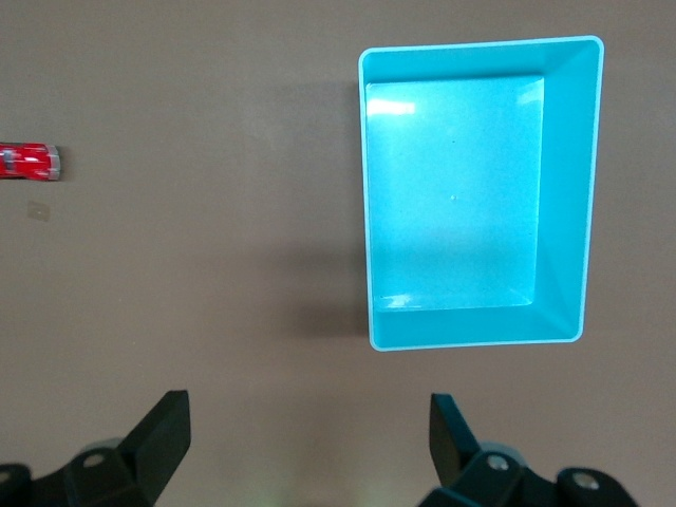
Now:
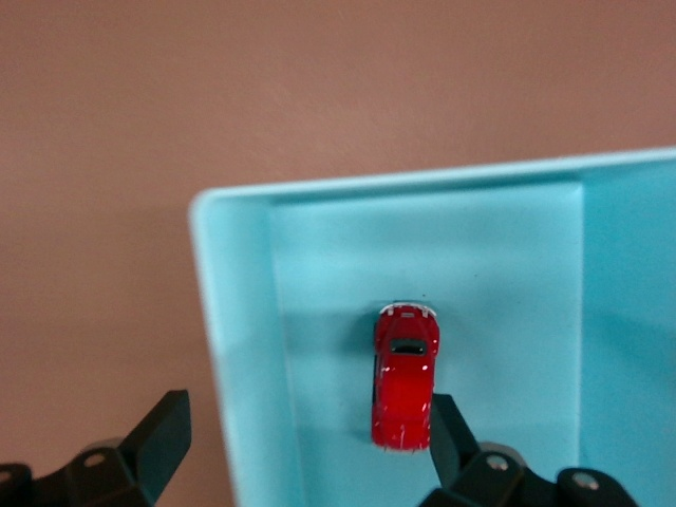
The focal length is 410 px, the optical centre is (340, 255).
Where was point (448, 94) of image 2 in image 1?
[473, 21]
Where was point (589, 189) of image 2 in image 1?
[547, 79]
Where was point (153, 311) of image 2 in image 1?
[288, 149]
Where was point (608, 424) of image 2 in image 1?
[554, 208]
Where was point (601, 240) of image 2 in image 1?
[552, 104]
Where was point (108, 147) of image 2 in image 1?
[269, 43]
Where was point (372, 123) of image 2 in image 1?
[429, 36]
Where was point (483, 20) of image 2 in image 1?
out of view
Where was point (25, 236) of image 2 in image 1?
[208, 99]
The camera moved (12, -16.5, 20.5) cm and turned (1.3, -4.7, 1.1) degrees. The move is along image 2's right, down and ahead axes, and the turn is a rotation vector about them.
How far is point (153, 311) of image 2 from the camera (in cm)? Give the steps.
Same point in image 1: (288, 149)
Lens distortion: small
Without the rotation = (288, 149) rotated by (-1.3, 4.7, -1.1) degrees = (320, 160)
Disparity in x = 320 - 153 = 167 px
Pixels from centre = 320 - 340 = -20 px
Depth = (focal length * move right - pixels from centre * move ahead) / disparity = (410 * 12 - (-20) * 20.5) / 167 = (4920 - (-410)) / 167 = 5330 / 167 = 31.9 cm
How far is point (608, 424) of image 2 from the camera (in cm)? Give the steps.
Same point in image 1: (554, 208)
Lens distortion: small
Without the rotation = (554, 208) rotated by (-1.3, 4.7, -1.1) degrees = (597, 211)
Disparity in y = 211 - 424 = -213 px
Pixels from centre = 211 - 255 = -44 px
Depth = (focal length * move down - pixels from centre * move ahead) / disparity = (410 * (-16.5) - (-44) * 20.5) / (-213) = (-6765 - (-902)) / (-213) = -5863 / (-213) = 27.5 cm
